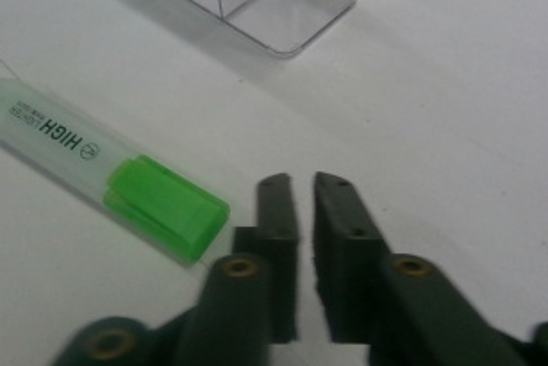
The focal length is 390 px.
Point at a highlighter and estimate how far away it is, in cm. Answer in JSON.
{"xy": [104, 172], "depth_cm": 14.2}
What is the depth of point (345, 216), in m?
0.08
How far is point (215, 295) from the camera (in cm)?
6.3
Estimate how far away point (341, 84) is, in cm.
17.6
